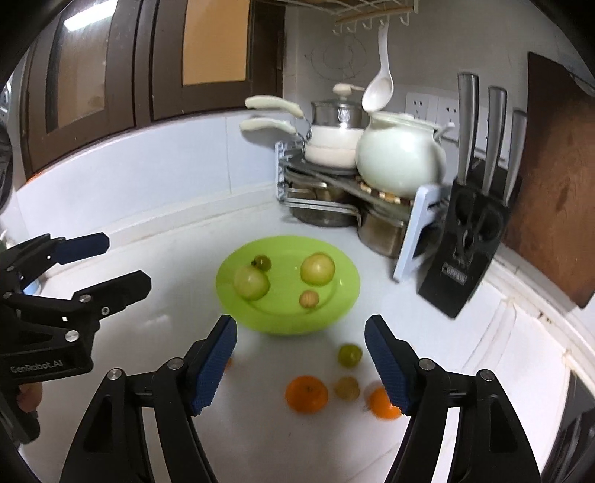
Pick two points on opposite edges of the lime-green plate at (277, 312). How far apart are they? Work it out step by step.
Physical size: about 21.5 cm
Edges: (215, 285), (359, 285)
Size in the image = 359 - 215 = 144 px
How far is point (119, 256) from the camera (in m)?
0.401
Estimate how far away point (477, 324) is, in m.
0.283
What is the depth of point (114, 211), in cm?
39.6
